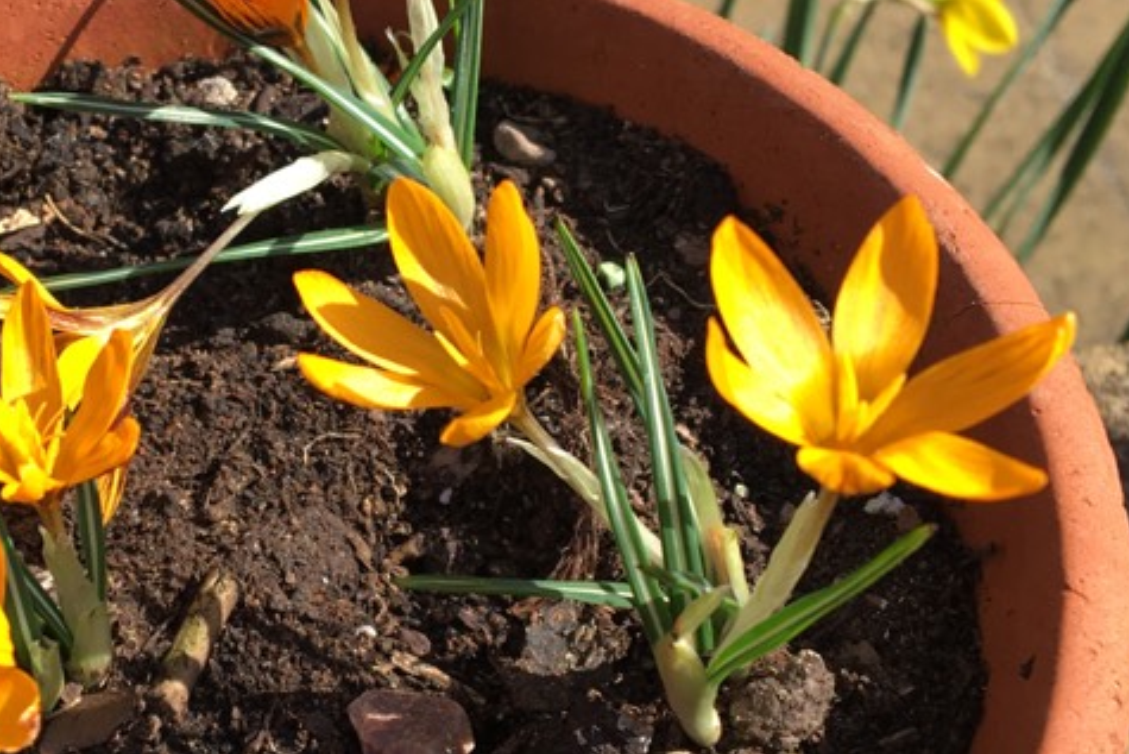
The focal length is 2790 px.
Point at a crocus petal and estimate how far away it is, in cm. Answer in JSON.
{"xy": [887, 300], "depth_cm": 41.5}
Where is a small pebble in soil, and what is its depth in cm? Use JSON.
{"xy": [410, 733], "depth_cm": 49.0}
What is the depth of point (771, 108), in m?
0.55
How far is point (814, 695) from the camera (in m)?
0.49
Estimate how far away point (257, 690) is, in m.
0.50
